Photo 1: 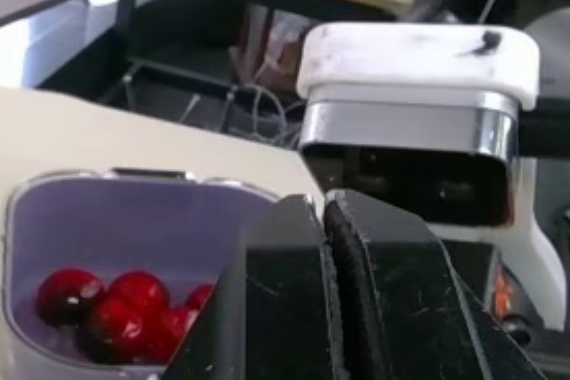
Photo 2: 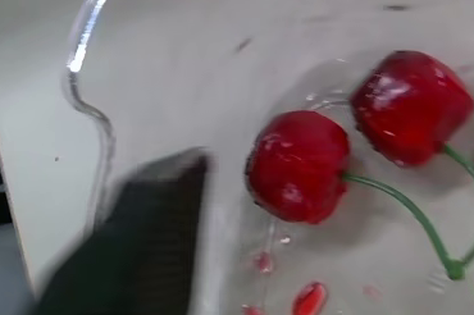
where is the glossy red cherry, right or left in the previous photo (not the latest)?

Left

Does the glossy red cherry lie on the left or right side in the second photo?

Right

